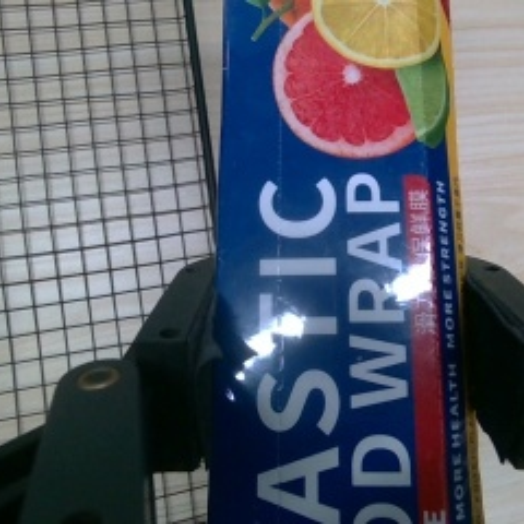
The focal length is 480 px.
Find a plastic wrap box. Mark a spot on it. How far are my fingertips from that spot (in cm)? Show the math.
Where the fingertips would meet: at (333, 293), depth: about 11.4 cm
Plastic wrap box: at (343, 271), depth: about 7.6 cm
Ahead = object depth - fingertip depth = 7.6 - 11.4 = -3.8 cm
Right of the fingertips: about -0.1 cm
Down from the fingertips: about -0.6 cm
Straight-line distance = sqrt(ahead^2 + right^2 + down^2) = sqrt((-3.8)^2 + (-0.1)^2 + (-0.6)^2) = 3.8 cm
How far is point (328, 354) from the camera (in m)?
0.073
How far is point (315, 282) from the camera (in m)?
0.075
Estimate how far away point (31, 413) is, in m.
0.231
